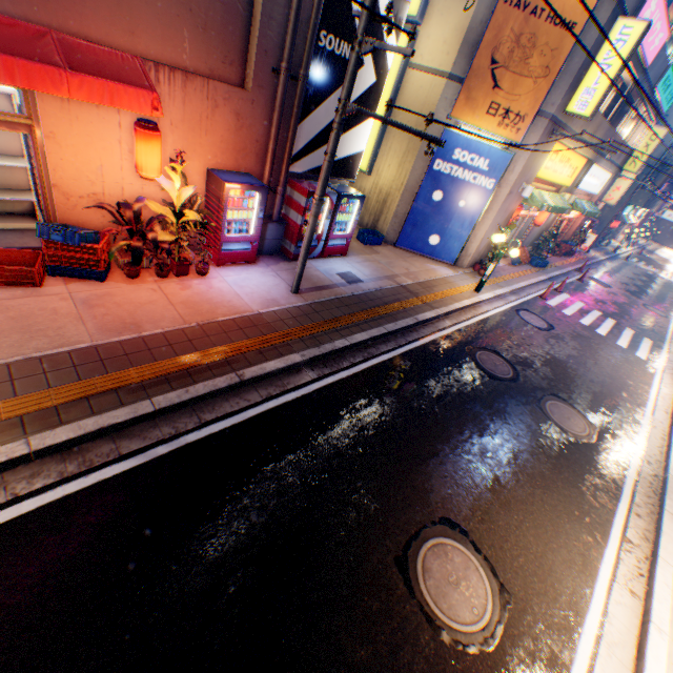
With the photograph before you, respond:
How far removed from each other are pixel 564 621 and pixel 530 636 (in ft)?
2.14

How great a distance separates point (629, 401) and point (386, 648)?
34.0ft

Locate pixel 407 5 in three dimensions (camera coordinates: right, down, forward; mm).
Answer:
(1748, -8147, 8289)

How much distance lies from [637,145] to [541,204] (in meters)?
14.1

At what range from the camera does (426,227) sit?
13.4 m

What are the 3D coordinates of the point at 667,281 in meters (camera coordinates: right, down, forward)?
(29.90, -4.99, 30.42)

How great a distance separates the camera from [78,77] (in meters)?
4.88

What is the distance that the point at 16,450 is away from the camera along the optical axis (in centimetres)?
392

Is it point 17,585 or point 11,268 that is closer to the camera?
point 17,585

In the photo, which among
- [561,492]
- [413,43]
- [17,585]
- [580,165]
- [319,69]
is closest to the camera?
[17,585]

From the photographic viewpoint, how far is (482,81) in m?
10.7

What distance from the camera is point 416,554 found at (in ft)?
15.0

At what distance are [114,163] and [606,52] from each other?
47.4 feet

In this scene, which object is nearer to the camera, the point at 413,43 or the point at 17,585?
the point at 17,585

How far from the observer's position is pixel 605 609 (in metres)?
4.75

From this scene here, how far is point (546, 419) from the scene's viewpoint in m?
7.96

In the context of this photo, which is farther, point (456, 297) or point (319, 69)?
point (456, 297)

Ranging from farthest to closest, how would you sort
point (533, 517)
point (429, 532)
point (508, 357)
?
point (508, 357) > point (533, 517) > point (429, 532)

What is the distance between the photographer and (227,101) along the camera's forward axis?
7.19 meters

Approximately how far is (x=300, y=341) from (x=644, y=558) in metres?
7.08

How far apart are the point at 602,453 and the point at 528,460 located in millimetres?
2325

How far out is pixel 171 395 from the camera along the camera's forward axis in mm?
5137

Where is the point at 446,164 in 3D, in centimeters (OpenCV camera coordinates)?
(393, -616, 1205)
